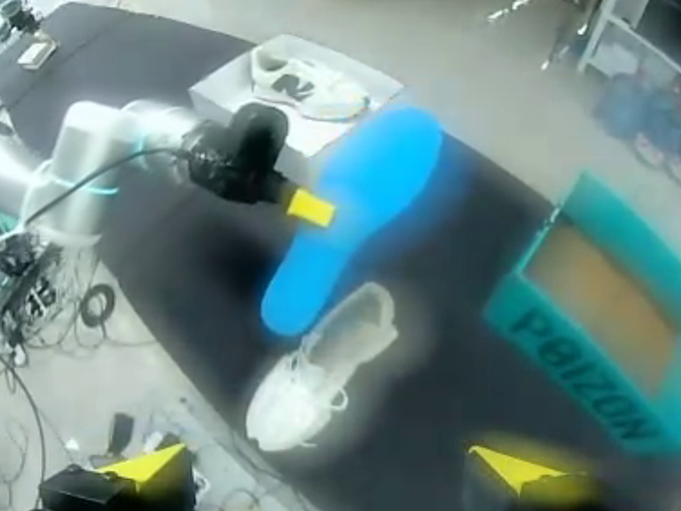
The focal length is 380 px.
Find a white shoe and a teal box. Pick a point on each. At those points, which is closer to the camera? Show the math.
White shoe: at (299, 395), depth ≈ 49.1 cm
Teal box: at (645, 423), depth ≈ 41.6 cm
Compare the depths: 41.6 < 49.1
Closer: teal box
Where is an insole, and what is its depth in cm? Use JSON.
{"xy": [379, 169], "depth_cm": 33.2}
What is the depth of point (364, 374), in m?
0.58
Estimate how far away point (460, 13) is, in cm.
217.0
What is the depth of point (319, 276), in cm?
36.7
